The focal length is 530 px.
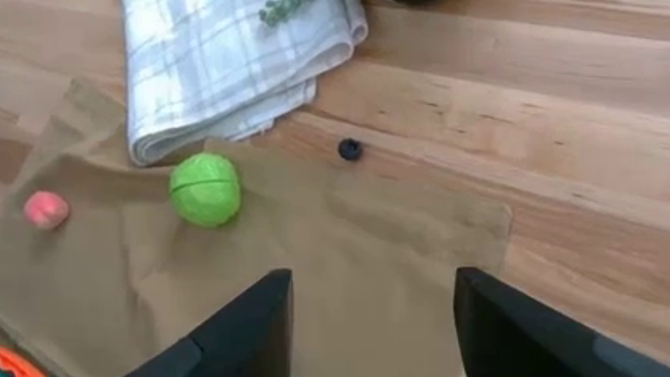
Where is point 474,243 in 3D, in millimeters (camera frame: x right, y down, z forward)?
(81, 32, 306)

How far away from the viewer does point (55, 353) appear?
42.0cm

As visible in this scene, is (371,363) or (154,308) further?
(154,308)

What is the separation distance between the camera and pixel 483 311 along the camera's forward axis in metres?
0.089

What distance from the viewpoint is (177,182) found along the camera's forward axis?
0.363 metres

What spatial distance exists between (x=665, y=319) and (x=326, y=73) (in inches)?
10.21

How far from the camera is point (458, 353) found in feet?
0.962

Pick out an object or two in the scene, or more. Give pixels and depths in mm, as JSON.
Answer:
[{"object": "tiny dark berry", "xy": [351, 149], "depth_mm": 355}]

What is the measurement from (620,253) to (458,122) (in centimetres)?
11.9

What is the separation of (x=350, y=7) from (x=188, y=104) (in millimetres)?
142

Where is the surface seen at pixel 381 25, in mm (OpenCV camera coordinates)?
(33, -117, 378)

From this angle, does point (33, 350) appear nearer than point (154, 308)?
No

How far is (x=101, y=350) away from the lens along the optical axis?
15.80 inches

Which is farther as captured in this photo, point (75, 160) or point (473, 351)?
point (75, 160)

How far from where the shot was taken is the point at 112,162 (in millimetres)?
436

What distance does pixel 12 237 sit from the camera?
1.595 feet

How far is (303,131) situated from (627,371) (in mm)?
328

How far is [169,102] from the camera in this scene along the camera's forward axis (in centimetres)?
41.2
